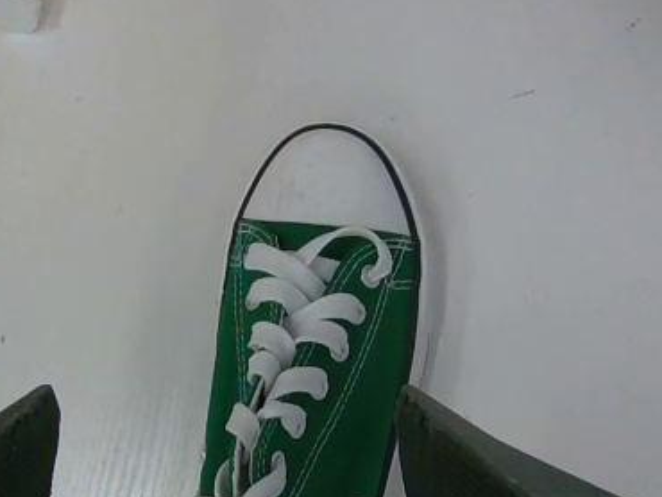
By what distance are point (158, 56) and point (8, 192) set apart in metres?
0.11

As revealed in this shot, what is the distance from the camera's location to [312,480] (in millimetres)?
246

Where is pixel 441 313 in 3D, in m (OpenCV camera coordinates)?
(0.048, 0.029, 0.320)

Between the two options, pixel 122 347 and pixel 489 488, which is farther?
pixel 122 347

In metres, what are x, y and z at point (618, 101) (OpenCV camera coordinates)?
(0.133, -0.068, 0.353)

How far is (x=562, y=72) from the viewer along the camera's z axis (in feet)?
1.19

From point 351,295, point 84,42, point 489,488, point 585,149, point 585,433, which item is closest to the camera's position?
point 489,488

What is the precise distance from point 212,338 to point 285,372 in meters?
0.08

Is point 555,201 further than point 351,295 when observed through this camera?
Yes

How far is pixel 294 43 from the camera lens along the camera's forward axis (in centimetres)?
37.7

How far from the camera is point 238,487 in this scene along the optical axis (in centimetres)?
22.5

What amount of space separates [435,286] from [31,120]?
23.2 centimetres

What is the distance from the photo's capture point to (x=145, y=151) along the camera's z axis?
14.14 inches

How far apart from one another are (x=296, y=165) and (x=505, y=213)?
0.10 metres

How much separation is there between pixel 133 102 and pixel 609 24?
0.24m

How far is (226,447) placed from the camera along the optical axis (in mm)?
247

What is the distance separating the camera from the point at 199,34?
0.38m

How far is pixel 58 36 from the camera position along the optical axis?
0.39m

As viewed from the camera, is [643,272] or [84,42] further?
[84,42]

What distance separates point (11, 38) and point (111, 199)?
0.419 ft

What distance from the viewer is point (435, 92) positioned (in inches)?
14.23

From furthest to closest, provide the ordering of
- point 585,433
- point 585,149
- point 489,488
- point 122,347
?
1. point 585,149
2. point 122,347
3. point 585,433
4. point 489,488

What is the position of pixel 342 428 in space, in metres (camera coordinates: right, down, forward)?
(0.004, 0.067, 0.260)
